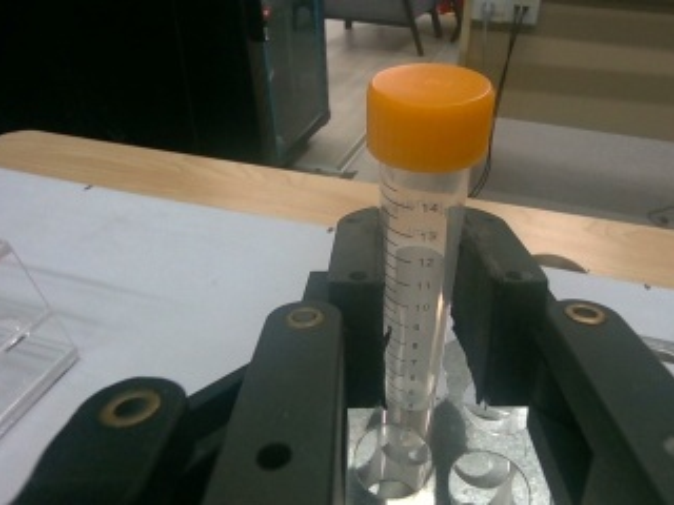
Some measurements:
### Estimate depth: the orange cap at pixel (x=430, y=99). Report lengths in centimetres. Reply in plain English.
Approximately 6.3 centimeters.

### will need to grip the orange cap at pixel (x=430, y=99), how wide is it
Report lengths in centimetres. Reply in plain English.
That'd be about 1.8 centimeters.

